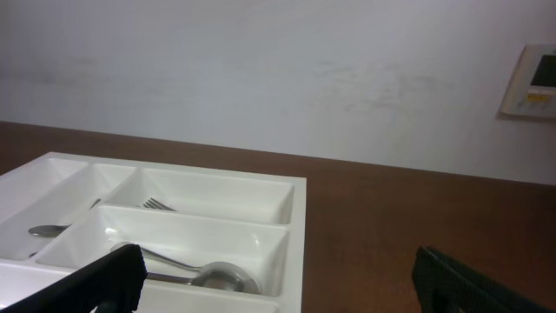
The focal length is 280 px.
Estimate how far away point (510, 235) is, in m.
0.425
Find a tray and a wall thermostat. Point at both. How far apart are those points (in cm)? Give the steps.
Tray: pixel (234, 224), depth ≈ 33.5 cm
Wall thermostat: pixel (530, 99), depth ≈ 51.8 cm
Gap across the image ≈ 55.3 cm
Depth gap = 51.8 - 33.5 = 18.3 cm
Straight-line distance = √(gap across the image² + depth gap²) = √(55.3² + 18.3²) = 58.2 cm
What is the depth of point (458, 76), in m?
0.531
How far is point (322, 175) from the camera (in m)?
0.564
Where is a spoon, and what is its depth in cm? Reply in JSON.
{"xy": [221, 275], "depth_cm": 31.0}
